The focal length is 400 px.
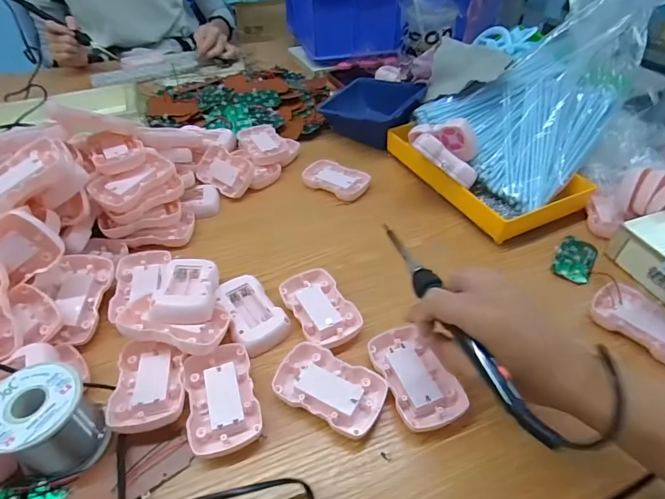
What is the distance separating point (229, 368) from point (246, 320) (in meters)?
0.05

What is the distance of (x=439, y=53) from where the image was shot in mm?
607

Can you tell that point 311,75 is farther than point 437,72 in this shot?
Yes

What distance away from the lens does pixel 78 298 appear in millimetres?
383

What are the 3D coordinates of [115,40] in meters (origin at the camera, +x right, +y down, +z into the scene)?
(-0.519, -0.499, 0.963)

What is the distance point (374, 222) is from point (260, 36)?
175.9 cm

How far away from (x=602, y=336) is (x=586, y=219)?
0.571 ft

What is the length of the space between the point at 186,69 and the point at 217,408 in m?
0.78

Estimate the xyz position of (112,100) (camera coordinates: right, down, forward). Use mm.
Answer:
(-385, -261, 705)

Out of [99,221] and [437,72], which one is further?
[437,72]

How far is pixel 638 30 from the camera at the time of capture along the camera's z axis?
51.9 cm

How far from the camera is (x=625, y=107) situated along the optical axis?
52.1cm

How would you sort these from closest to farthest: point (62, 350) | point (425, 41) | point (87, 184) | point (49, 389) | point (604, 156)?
point (49, 389)
point (62, 350)
point (87, 184)
point (604, 156)
point (425, 41)

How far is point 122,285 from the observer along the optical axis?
40.6cm

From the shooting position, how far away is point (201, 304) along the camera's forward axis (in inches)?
14.07

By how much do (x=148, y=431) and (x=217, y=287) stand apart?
13.9cm

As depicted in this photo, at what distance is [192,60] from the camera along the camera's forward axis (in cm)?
87.2

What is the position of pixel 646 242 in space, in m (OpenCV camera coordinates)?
(0.316, -0.007, 0.405)

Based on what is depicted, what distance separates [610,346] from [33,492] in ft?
1.58

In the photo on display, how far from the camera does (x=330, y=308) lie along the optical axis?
1.265ft

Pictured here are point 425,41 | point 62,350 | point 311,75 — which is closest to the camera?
point 62,350

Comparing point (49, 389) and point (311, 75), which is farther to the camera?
point (311, 75)

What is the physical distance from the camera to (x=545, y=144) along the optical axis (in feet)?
1.61
